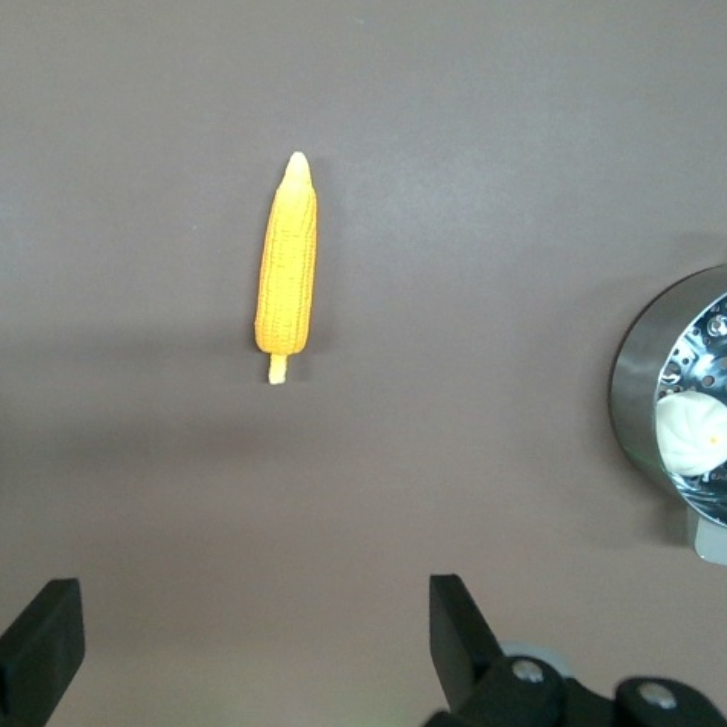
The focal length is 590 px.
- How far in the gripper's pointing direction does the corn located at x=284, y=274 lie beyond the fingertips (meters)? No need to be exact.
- roughly 0.37 m
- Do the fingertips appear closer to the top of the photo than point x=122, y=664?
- yes
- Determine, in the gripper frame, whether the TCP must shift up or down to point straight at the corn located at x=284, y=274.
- up
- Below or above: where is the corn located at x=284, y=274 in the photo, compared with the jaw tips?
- above
